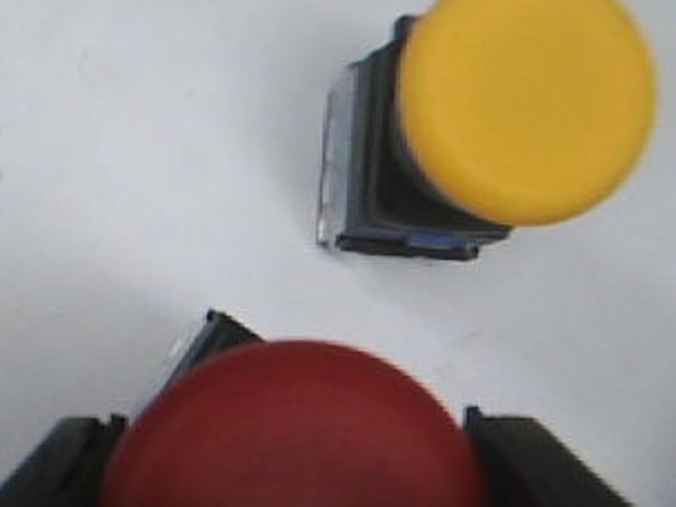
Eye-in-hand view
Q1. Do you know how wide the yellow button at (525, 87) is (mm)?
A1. Approximately 37 millimeters

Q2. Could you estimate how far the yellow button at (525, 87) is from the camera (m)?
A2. Approximately 0.15 meters

